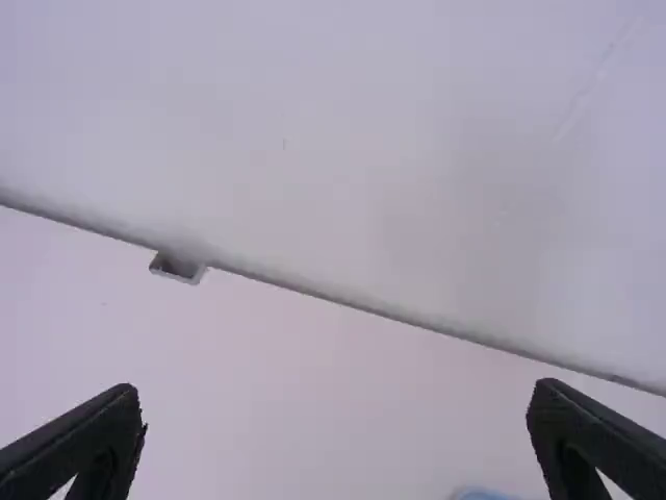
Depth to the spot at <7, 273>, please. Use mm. Looks like 462 millimeters.
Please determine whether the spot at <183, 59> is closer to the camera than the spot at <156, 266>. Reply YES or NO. YES.
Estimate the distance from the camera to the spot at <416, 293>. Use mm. About 483 millimeters from the camera.
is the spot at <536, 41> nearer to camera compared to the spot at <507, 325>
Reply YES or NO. YES.
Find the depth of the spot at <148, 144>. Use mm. Somewhere near 412 millimeters.
